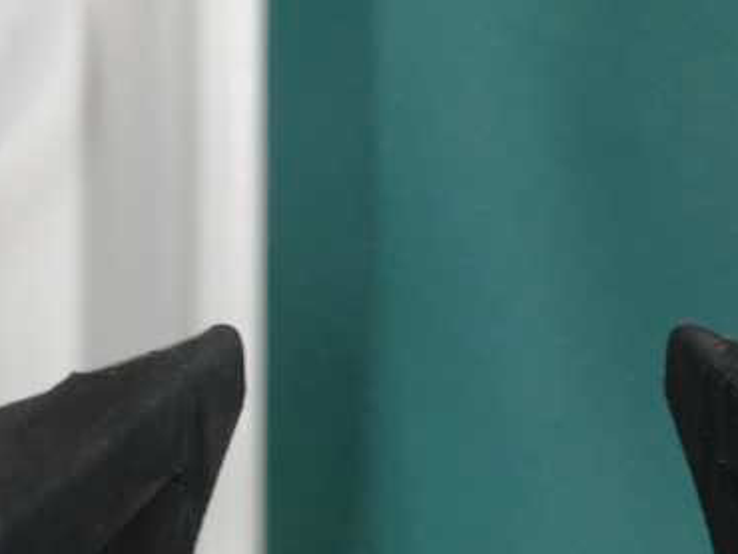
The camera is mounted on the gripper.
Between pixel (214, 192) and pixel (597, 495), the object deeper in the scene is pixel (597, 495).
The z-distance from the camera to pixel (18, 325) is 229 mm.
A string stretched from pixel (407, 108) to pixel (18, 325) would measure 80 mm.
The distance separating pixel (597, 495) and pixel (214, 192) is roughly 86 mm.
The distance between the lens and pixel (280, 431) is 224 mm.
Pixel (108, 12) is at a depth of 232 mm.
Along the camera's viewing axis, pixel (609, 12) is 226 mm out.
